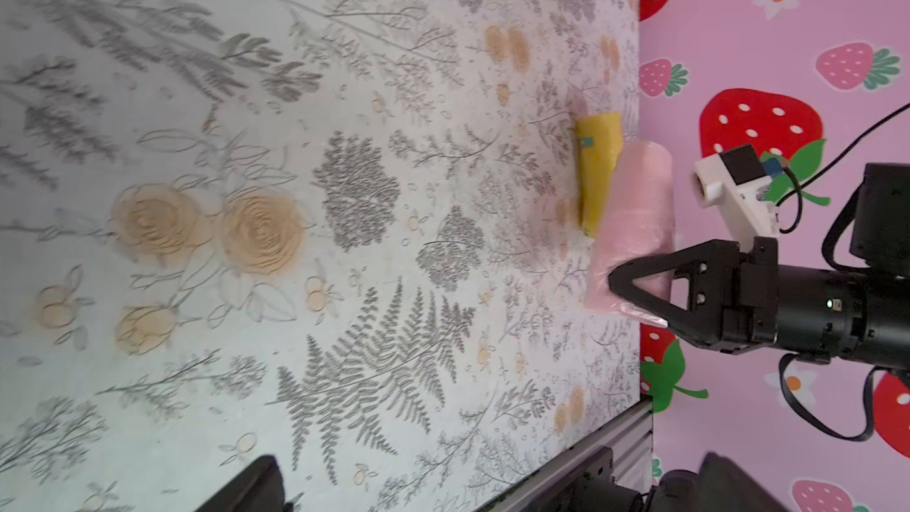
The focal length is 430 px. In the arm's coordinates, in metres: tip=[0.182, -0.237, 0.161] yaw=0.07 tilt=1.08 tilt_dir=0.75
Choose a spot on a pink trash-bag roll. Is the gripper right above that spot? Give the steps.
Pink trash-bag roll: pixel (636, 224)
Spot straight below the gripper: (200, 384)
Error right in the image ≈ 0.257 m
Error up in the image ≈ 0.080 m
Image right, in the arm's axes = (cos(yaw), sin(yaw)) = (cos(0.07), sin(0.07)) = (0.998, 0.070)
Image up, in the arm's axes = (-sin(yaw), cos(yaw)) = (-0.070, 0.998)
Move = error right * image right + error up * image up = 0.257 * (0.998, 0.070) + 0.080 * (-0.070, 0.998) = (0.251, 0.098) m
Goal = tip + move = (0.182, -0.237) + (0.251, 0.098) = (0.433, -0.139) m
Length of the move = sqrt(0.251^2 + 0.098^2) = 0.269 m
Lined up (within 0.02 m)? 0.269 >= 0.02, so no
